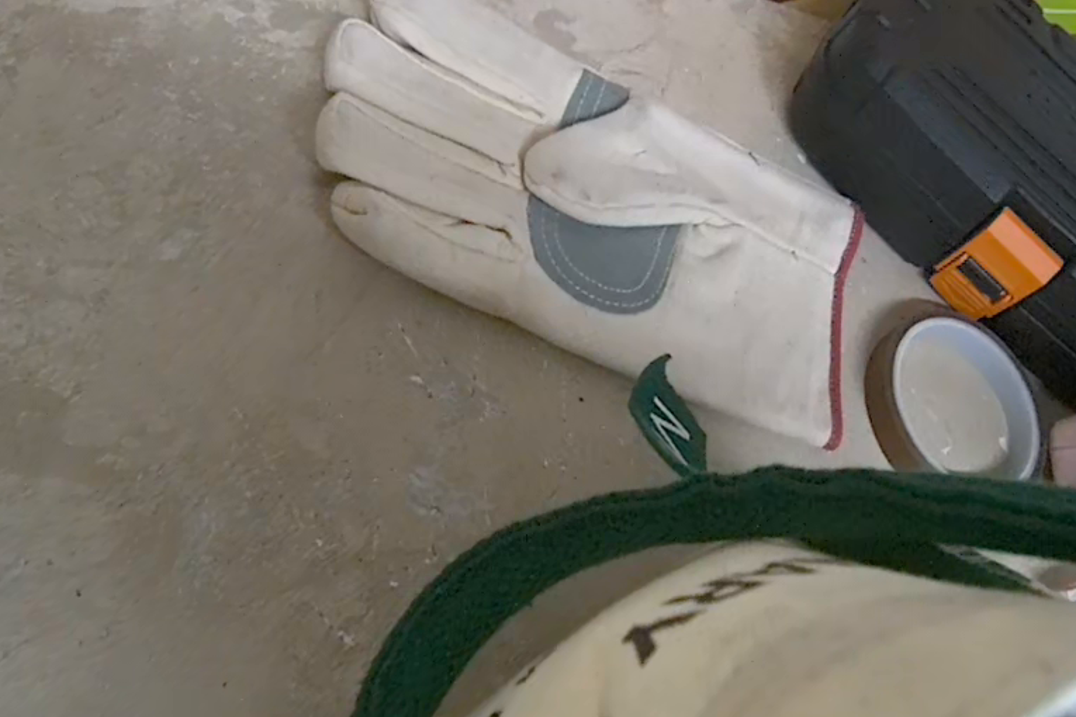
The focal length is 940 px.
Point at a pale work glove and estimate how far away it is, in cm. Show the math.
Location: (563, 205)
Edge pixels: (326, 72), (842, 357)
Size in pixels = sqrt((842 - 326)^2 + (357 - 72)^2) = 589 px
Actual size ≈ 24.5 cm
Distance = focal length * actual size / size in pixels = 940 * 24.5 / 589 = 39.1 cm
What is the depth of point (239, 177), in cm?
35.2
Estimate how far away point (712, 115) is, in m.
0.461
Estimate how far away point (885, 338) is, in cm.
43.6
